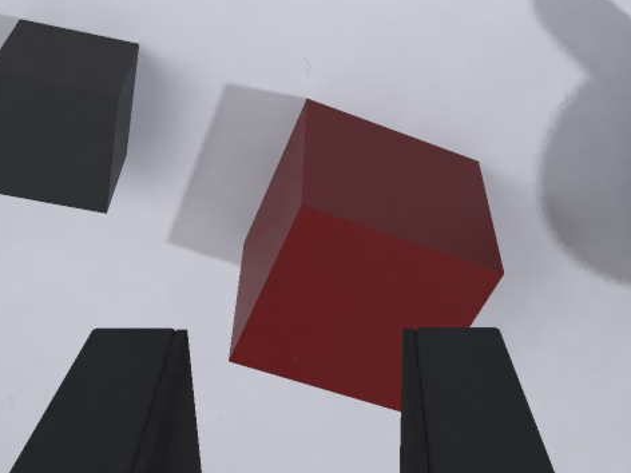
Operator: Is the point at (630, 366) less than 16 cm from the camera? Return JSON.
Robot: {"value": false}
Operator: How far away does the point at (116, 107) sit from the point where this was shot? Report lengths in centimeters. Return JSON.
Robot: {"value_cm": 22.9}
Operator: Estimate the distance between the camera and the block at (360, 255). Report lengths in centimeters. Return JSON.
Robot: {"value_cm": 22.5}
Operator: What is the distance between the point at (116, 107) and the point at (615, 91), measured point to point? Report lengths in centimeters. Return JSON.
Robot: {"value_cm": 12.9}
Operator: Which sits closer to the camera, the point at (268, 434) or the point at (615, 91), in this frame? Return JSON.
Robot: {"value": "point at (615, 91)"}
